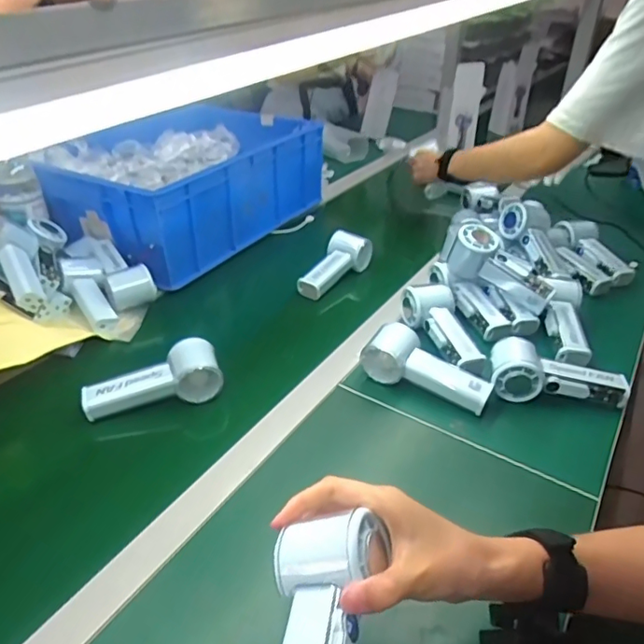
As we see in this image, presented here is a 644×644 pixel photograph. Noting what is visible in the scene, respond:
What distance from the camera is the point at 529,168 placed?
90.4 centimetres

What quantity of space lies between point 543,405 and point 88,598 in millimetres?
508

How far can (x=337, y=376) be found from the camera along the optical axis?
2.232 ft

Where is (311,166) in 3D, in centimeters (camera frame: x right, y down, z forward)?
(-2.2, -31.7, 108.9)

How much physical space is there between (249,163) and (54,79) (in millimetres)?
1074

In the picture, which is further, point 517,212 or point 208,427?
point 517,212

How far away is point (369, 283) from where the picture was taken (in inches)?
36.03

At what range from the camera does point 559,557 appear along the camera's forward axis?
35.4 centimetres

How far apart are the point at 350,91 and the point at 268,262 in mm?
632

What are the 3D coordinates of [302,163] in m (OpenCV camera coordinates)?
(-0.037, -0.309, 1.044)

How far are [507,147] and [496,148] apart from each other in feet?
0.08

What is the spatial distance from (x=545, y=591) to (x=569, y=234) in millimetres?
715

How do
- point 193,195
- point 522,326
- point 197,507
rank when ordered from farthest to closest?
point 193,195 > point 522,326 > point 197,507

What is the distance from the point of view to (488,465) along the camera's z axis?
58.5 cm

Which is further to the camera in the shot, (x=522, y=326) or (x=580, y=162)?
(x=580, y=162)

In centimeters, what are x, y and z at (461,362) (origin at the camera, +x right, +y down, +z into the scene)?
(17.5, 5.1, 67.0)

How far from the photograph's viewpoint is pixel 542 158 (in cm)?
85.5

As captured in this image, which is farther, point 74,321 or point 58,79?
point 58,79

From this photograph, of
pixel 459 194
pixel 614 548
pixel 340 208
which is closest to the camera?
pixel 614 548

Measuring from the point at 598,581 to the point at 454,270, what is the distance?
0.47m

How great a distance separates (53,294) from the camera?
0.76 metres

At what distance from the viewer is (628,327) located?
894 millimetres

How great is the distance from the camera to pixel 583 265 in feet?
2.88
